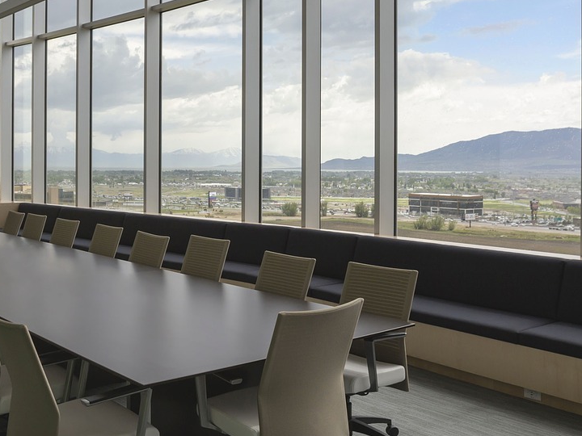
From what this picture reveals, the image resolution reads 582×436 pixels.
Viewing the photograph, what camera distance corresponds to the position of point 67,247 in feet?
23.2

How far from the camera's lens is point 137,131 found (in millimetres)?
9458

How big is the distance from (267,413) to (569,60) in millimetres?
4052

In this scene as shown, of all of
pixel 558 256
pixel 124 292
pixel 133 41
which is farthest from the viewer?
pixel 133 41

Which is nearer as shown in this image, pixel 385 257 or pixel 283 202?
pixel 385 257

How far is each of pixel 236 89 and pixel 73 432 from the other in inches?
227

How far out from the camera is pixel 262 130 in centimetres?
791

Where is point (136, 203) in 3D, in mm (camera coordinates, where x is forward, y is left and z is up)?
(9612, 2107, 216)

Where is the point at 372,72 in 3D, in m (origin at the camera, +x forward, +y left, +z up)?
(6.76, -0.75, 1.38)

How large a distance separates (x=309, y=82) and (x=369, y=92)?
0.68m

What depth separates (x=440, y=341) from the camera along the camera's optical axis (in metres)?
5.38

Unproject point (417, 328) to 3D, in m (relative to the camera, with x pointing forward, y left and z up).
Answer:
(5.58, -0.93, -0.81)

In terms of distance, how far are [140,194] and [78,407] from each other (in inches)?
261

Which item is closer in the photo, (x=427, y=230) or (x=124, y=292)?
(x=124, y=292)

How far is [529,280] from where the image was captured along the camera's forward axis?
5.44 m

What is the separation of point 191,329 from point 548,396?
2529 mm

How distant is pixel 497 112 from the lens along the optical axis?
615 centimetres

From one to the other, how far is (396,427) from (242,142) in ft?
14.6

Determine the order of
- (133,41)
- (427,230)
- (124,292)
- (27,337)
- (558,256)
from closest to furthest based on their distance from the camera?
(27,337), (124,292), (558,256), (427,230), (133,41)

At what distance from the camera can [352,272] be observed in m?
4.41

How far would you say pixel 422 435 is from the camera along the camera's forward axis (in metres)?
4.28

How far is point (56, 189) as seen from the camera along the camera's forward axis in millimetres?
10984

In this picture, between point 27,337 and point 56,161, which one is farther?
point 56,161
